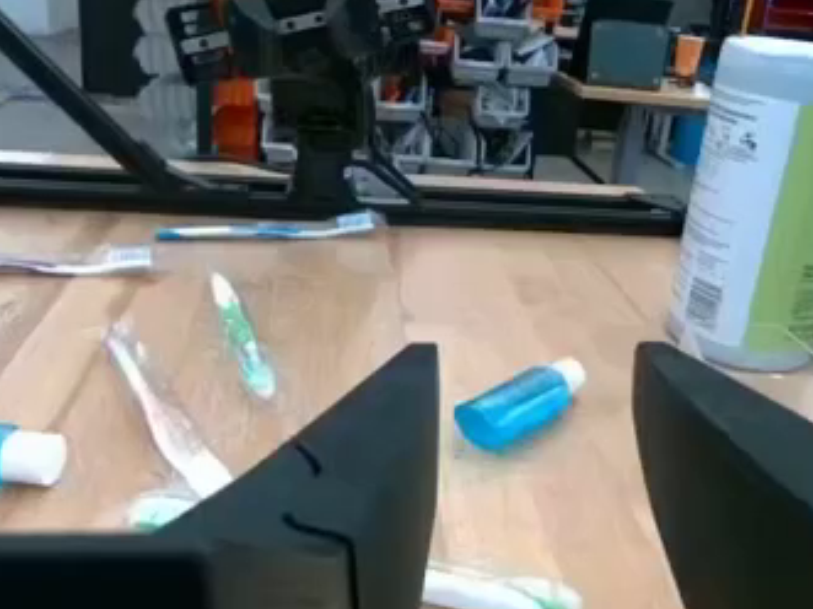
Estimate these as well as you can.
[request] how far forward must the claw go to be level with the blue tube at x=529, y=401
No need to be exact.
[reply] 28 centimetres
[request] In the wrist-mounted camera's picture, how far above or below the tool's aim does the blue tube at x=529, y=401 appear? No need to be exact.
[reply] down 18 centimetres
